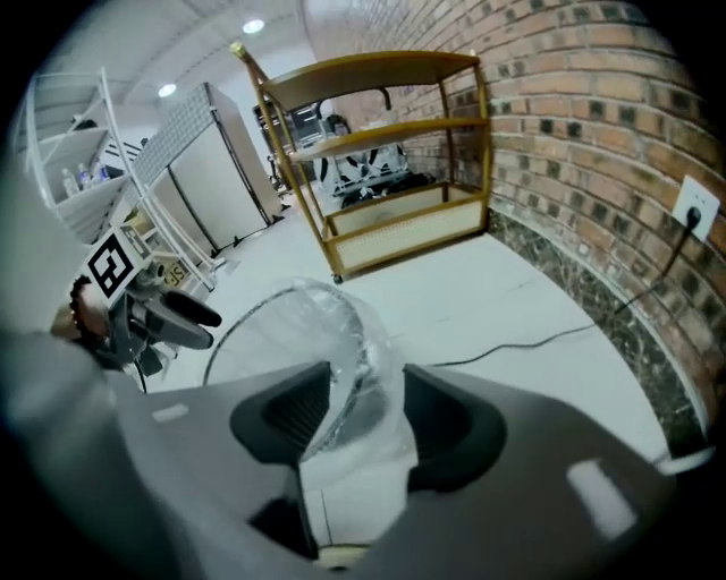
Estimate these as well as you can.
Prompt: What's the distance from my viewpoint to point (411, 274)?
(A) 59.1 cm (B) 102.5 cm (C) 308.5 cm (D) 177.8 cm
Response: A

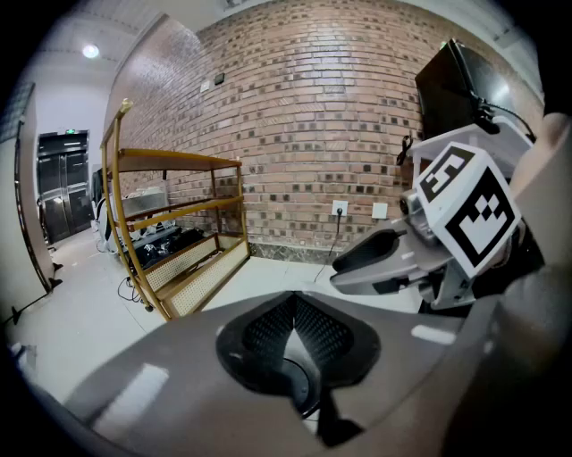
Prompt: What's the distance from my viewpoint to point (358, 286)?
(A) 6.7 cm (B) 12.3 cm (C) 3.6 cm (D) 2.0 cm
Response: B

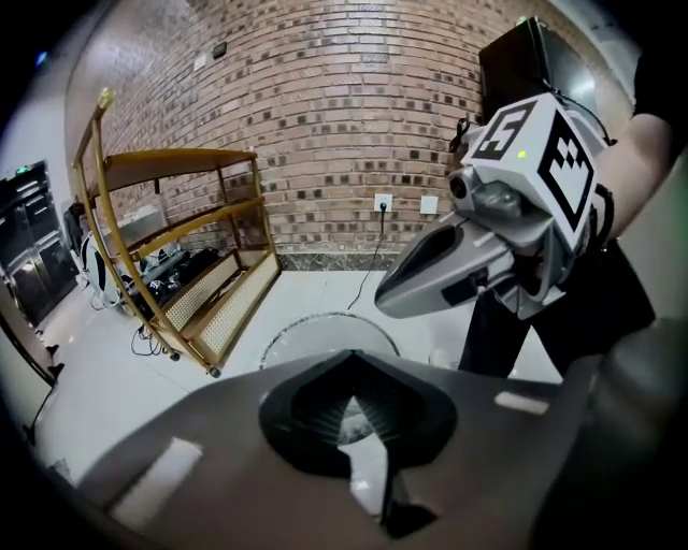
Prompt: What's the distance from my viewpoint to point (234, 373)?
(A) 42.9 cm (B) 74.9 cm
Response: A

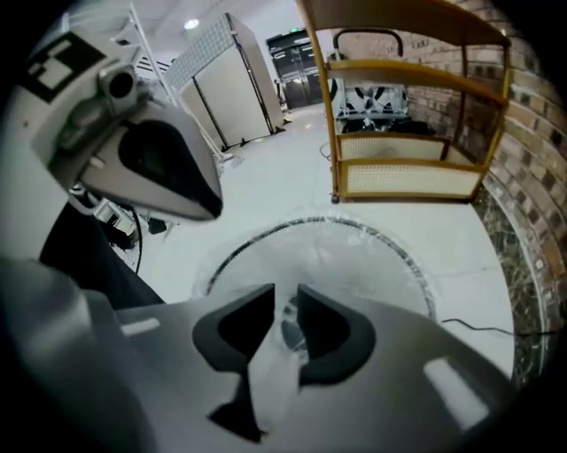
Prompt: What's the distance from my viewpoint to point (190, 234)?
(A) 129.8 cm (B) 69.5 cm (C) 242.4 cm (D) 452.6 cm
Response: B

